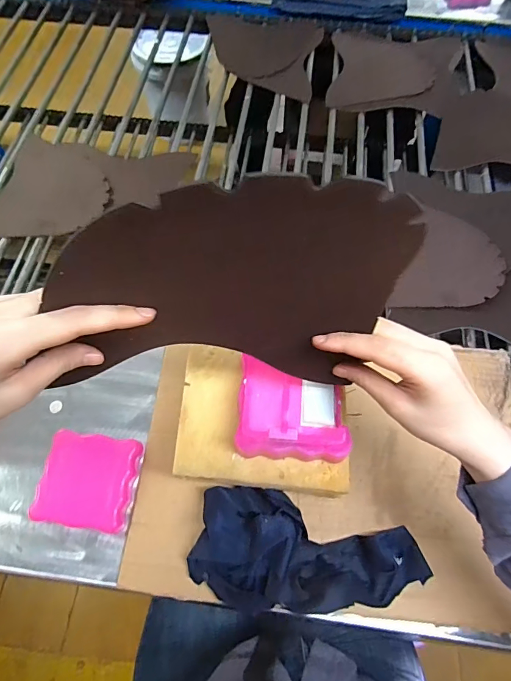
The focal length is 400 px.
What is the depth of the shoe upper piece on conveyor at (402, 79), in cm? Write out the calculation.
Edges: (330, 84), (461, 91)
Real size ~ 27.6 cm
Apparent size = sqrt((461 - 330)**2 + (91 - 84)**2) = 131 px
Depth = focal length * real size / apparent size = 400 * 27.6 / 131 = 84.3 cm
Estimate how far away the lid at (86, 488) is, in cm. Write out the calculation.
Edges: (42, 473), (136, 489)
Real size ~ 11.5 cm
Apparent size = sqrt((136 - 42)**2 + (489 - 473)**2) = 95 px
Depth = focal length * real size / apparent size = 400 * 11.5 / 95 = 48.4 cm
